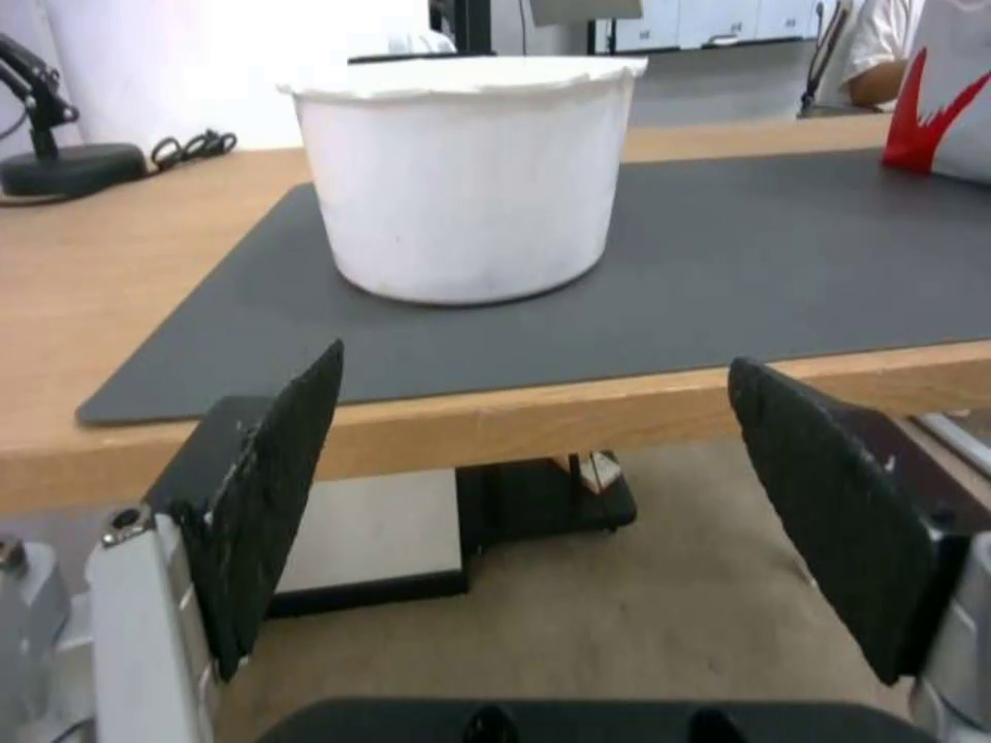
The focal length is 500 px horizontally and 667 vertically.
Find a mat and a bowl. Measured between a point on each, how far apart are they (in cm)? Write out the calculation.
Mat: pixel (775, 257), depth ≈ 34.8 cm
Bowl: pixel (466, 188), depth ≈ 26.1 cm
Gap in the image plane ≈ 21.1 cm
Depth gap = 34.8 - 26.1 = 8.7 cm
Straight-line distance = √(gap in the image plane² + depth gap²) = √(21.1² + 8.7²) = 22.8 cm
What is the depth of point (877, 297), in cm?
29.4
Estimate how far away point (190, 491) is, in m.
0.08
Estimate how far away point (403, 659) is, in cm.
103.2
